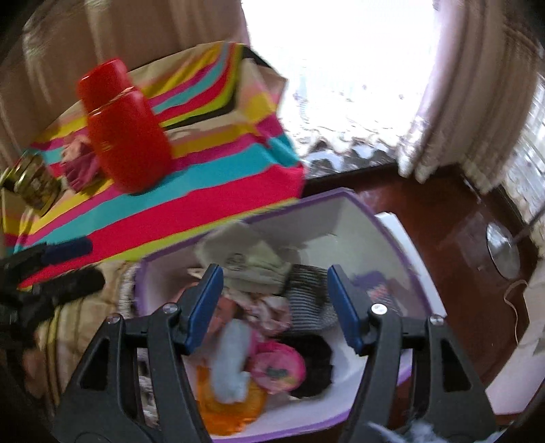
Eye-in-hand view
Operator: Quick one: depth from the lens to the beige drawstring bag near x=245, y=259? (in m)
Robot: 0.281 meters
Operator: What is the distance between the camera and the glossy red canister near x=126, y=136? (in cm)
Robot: 23.7 centimeters
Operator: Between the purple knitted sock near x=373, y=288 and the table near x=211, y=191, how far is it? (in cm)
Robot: 26.2 centimeters
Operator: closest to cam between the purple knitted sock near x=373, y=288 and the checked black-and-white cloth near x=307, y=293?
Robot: the purple knitted sock
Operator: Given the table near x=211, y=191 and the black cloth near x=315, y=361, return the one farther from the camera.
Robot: the table
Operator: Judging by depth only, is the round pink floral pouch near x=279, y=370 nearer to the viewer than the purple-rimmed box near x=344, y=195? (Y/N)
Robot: Y
